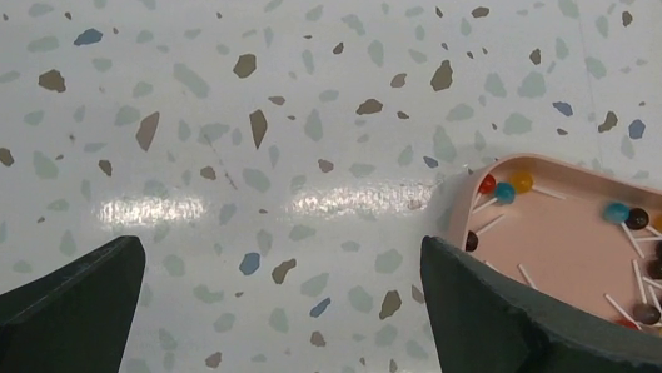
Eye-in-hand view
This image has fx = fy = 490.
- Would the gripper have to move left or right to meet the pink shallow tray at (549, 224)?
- I'd say right.
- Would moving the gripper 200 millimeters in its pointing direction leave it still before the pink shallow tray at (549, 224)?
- no
